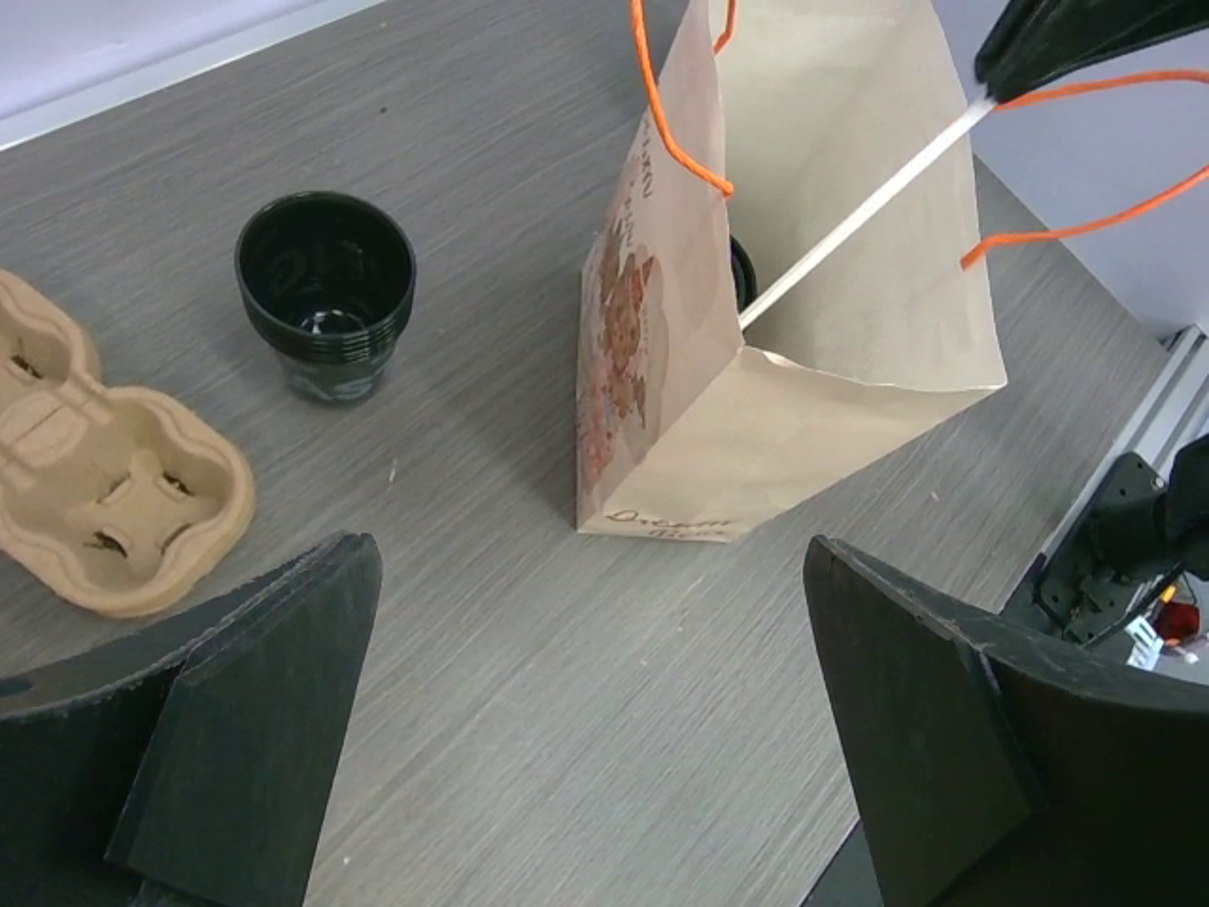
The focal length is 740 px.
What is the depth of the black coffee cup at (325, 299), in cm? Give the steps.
True size ≈ 12.3 cm
Edges: (325, 191), (325, 401)
Size in pixels = 401 − 191 = 210 px
Depth = focal length × true size ÷ size in pixels = 740 × 12.3 ÷ 210 = 43.3 cm
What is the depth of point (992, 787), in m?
0.079
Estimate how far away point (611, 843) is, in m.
0.442
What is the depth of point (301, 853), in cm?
11.1
